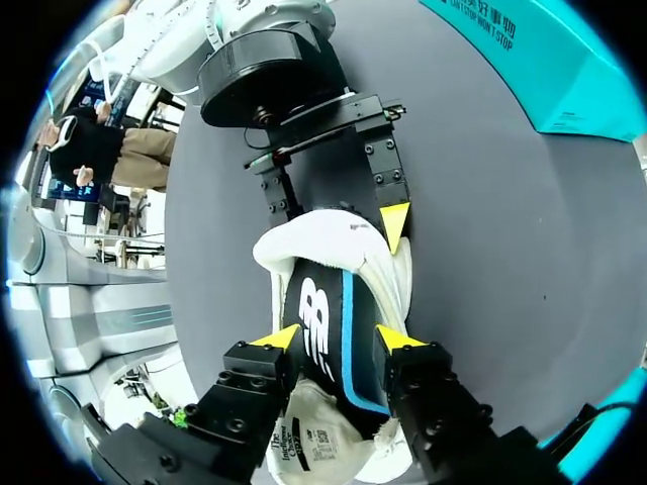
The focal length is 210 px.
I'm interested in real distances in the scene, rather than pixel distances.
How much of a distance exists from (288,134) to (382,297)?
127 mm

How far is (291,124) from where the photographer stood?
5.11 inches

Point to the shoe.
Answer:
[304,236]

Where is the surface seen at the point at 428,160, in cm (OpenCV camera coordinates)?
(8.1, -8.2, 17.1)

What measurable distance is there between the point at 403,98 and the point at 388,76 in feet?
0.146

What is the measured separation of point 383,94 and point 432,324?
242 millimetres

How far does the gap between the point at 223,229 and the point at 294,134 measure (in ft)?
0.636

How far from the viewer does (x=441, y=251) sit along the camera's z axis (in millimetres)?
167

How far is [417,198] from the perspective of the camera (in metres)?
0.175

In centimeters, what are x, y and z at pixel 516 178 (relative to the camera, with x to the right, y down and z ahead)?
(16.3, -6.5, 13.8)

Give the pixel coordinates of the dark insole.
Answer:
(320, 322)

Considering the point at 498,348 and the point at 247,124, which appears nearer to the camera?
the point at 247,124

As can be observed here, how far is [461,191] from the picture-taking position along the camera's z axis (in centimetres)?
16.0

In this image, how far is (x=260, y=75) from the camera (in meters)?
0.063

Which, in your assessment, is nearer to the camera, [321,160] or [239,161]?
[321,160]

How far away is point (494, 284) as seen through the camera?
0.147m

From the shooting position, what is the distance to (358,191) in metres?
0.195

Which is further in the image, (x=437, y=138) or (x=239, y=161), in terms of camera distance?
(x=239, y=161)

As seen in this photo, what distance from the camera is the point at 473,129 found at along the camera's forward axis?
6.02 inches
